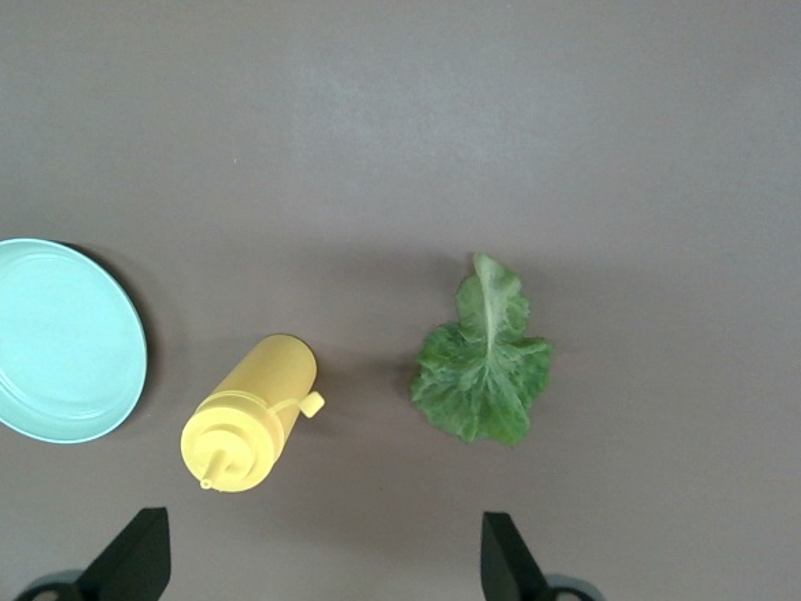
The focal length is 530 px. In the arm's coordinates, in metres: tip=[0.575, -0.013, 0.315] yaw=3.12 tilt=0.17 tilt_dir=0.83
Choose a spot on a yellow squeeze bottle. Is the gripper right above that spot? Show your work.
Yellow squeeze bottle: pixel (235, 435)
Spot straight below the gripper: (390, 312)
Error right in the picture ≈ -0.086 m
Error up in the picture ≈ -0.043 m
Picture right, in the arm's axes = (cos(yaw), sin(yaw)) = (cos(3.12), sin(3.12)) = (-1.000, 0.022)
Picture up, in the arm's axes = (-sin(yaw), cos(yaw)) = (-0.022, -1.000)
Move = error right · picture right + error up · picture up = -0.086 · (-1.000, 0.022) + (-0.043) · (-0.022, -1.000) = (0.087, 0.041) m
Goal = tip + move = (0.575, -0.013) + (0.087, 0.041) = (0.662, 0.028) m
Distance to move = √(0.087² + 0.041²) = 0.096 m
Lined up (within 0.02 m)? 0.096 ≥ 0.02, so no
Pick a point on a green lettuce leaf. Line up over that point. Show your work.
Green lettuce leaf: pixel (482, 376)
Spot straight below the gripper: (390, 312)
Error right in the picture ≈ 0.080 m
Error up in the picture ≈ -0.051 m
Picture right, in the arm's axes = (cos(yaw), sin(yaw)) = (cos(3.12), sin(3.12)) = (-1.000, 0.022)
Picture up, in the arm's axes = (-sin(yaw), cos(yaw)) = (-0.022, -1.000)
Move = error right · picture right + error up · picture up = 0.080 · (-1.000, 0.022) + (-0.051) · (-0.022, -1.000) = (-0.079, 0.053) m
Goal = tip + move = (0.575, -0.013) + (-0.079, 0.053) = (0.496, 0.040) m
Distance to move = √((-0.079)² + 0.053²) = 0.095 m
Already lined up (within 0.02 m)? 0.095 ≥ 0.02, so no
